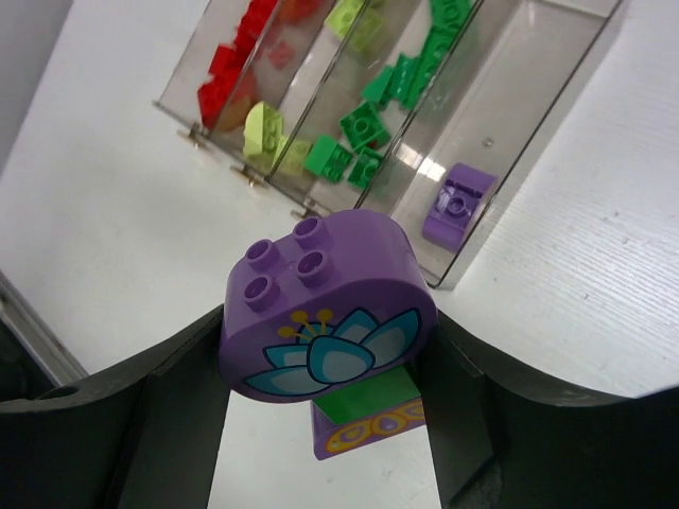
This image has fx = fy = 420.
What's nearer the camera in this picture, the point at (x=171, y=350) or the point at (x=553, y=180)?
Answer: The point at (x=171, y=350).
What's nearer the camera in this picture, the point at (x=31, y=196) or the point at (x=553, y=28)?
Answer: The point at (x=553, y=28).
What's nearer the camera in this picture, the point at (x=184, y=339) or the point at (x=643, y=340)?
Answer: The point at (x=184, y=339).
